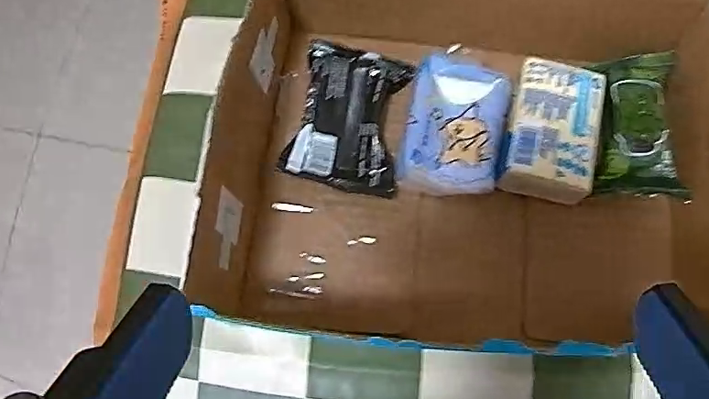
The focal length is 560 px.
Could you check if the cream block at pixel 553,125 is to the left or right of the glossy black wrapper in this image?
Right
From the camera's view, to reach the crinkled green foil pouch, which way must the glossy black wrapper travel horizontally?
Right
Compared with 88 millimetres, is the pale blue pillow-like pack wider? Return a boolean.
False
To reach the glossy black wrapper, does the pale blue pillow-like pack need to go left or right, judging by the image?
Left
